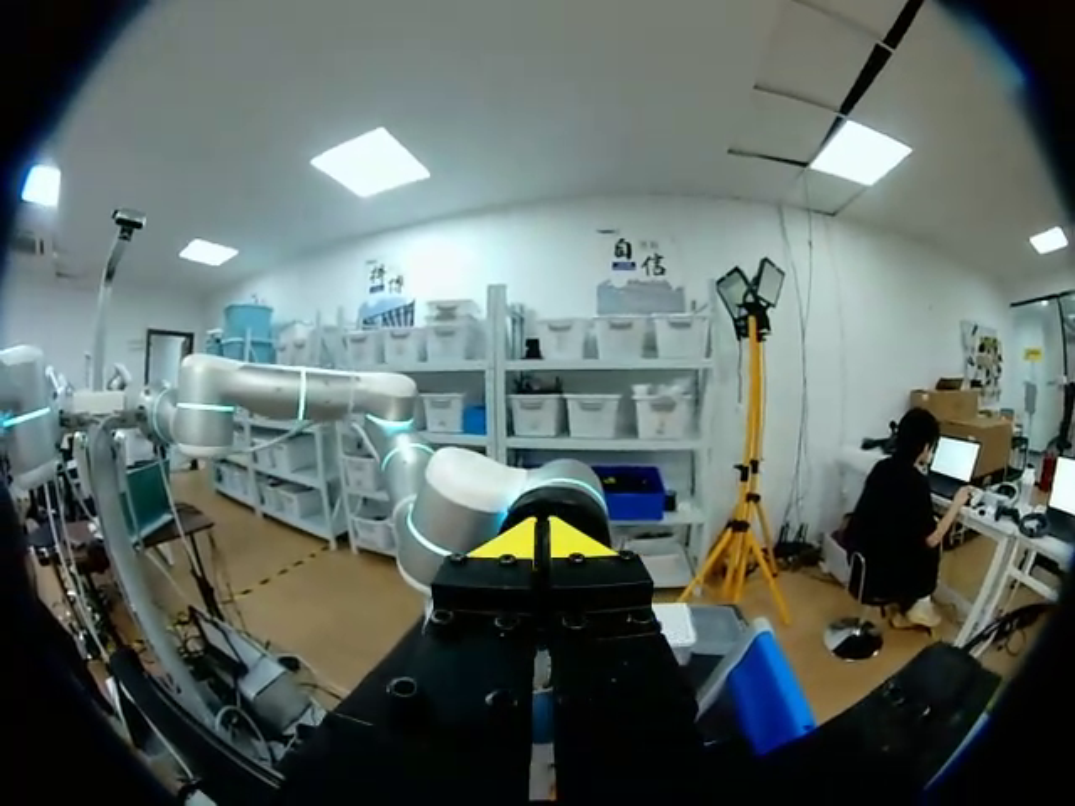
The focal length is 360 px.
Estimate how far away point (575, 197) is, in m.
2.346
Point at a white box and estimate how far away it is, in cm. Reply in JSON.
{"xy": [592, 412], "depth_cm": 182.1}
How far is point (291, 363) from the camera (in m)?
2.299
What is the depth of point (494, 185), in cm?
218.6
